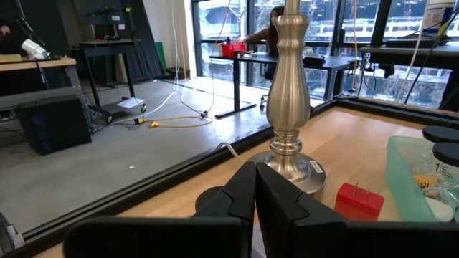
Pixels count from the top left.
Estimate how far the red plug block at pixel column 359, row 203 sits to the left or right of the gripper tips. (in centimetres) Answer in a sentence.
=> Relative to the jaws, the side-to-side position of the red plug block at pixel column 359, row 203 is 13.5 centimetres right.
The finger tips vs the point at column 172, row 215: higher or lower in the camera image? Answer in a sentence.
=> In the camera image, the finger tips appear higher than the point at column 172, row 215.
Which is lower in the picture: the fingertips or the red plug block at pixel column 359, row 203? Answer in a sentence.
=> The red plug block at pixel column 359, row 203 is lower in the picture.
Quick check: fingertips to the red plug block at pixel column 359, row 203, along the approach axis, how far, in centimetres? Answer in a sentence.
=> For the fingertips to be even with the red plug block at pixel column 359, row 203, the arm must advance 12.3 centimetres.
